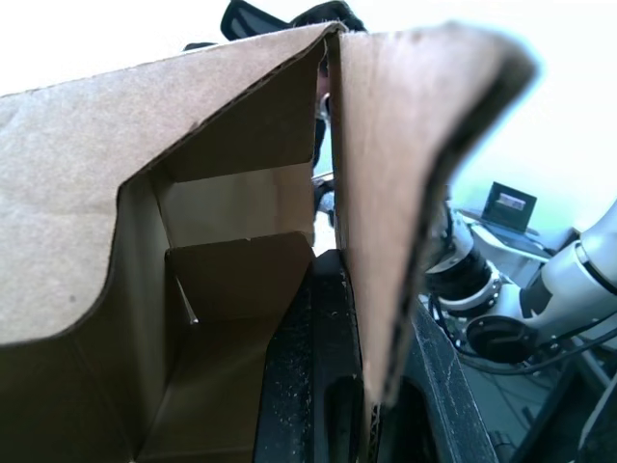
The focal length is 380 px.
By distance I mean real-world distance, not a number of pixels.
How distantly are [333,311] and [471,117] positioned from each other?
41 millimetres

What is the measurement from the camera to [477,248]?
0.371 m

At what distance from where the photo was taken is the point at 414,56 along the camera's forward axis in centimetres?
4.7

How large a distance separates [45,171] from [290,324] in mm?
45

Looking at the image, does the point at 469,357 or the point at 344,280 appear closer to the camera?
the point at 344,280

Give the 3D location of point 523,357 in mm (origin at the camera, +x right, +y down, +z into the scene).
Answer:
(207, 121, 360)

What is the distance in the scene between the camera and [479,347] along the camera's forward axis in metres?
0.377

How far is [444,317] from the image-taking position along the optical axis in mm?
398

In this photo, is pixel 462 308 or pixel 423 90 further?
pixel 462 308

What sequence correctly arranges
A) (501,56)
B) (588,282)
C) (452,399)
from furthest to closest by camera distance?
(588,282), (452,399), (501,56)

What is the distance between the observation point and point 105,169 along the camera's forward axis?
5.3 cm

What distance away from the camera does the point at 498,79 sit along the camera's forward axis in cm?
3.6

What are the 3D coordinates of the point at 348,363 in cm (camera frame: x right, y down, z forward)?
(0.6, 2.1, 6.1)

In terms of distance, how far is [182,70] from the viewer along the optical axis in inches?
2.26

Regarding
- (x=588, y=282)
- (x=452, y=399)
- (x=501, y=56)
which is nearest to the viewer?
(x=501, y=56)

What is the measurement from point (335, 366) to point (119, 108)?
0.168ft

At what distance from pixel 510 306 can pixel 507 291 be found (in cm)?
1.6

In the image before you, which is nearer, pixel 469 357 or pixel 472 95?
pixel 472 95

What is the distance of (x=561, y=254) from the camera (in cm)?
33.8

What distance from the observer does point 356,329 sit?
6.5cm

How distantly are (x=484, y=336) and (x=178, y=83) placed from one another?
1.275 feet

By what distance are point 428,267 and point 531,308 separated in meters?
0.099

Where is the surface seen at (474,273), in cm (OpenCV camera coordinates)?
(16.1, 4.1, 36.6)
